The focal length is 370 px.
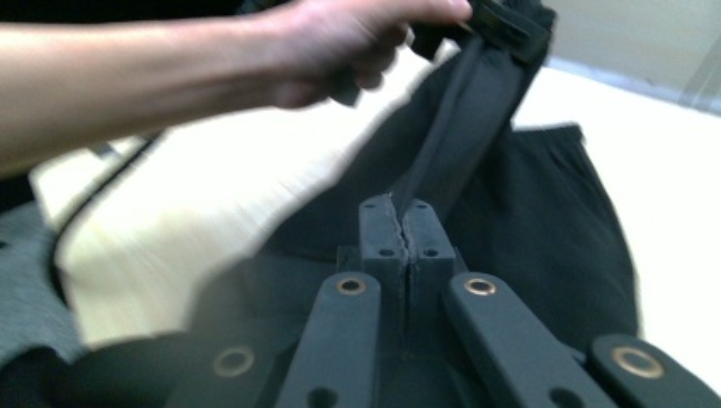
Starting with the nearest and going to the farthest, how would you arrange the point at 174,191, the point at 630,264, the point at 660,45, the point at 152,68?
the point at 152,68, the point at 630,264, the point at 174,191, the point at 660,45

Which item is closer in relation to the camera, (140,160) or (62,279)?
(62,279)

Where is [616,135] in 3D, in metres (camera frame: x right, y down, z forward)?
(0.283, -0.076, 0.405)

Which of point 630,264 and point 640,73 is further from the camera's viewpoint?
point 640,73

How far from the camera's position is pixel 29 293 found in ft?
3.65

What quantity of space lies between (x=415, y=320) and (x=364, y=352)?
0.03 m

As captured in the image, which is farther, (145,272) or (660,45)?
(660,45)

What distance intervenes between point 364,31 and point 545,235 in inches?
8.39

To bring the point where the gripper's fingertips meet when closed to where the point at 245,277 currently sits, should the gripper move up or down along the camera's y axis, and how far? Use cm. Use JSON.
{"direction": "down", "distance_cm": 5.2}

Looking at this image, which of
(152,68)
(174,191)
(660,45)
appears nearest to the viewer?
(152,68)

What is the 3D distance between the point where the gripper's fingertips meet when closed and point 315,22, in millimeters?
150

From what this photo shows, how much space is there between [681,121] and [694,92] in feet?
3.88

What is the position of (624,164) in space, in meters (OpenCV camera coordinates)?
(0.265, -0.039, 0.367)

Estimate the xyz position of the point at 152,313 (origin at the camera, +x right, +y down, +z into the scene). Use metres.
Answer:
(-0.156, 0.083, 0.275)

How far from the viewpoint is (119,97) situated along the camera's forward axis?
0.20m

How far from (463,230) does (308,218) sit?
13.5 centimetres

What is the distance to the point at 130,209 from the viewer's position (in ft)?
1.20

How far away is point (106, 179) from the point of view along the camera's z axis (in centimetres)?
40.5

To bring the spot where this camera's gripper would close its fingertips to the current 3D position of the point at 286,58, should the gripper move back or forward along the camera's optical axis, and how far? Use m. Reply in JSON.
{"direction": "forward", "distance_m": 0.103}

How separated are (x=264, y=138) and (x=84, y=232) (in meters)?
0.21

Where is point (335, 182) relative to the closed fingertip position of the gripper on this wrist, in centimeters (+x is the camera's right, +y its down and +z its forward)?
(-3.2, -2.7, 25.1)

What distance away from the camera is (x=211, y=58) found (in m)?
0.21

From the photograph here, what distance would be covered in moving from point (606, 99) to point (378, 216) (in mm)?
494

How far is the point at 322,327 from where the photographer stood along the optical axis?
0.06 m

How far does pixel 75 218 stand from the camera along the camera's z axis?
1.186 ft

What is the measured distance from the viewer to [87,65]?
7.44 inches

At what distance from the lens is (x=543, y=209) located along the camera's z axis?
12.60 inches
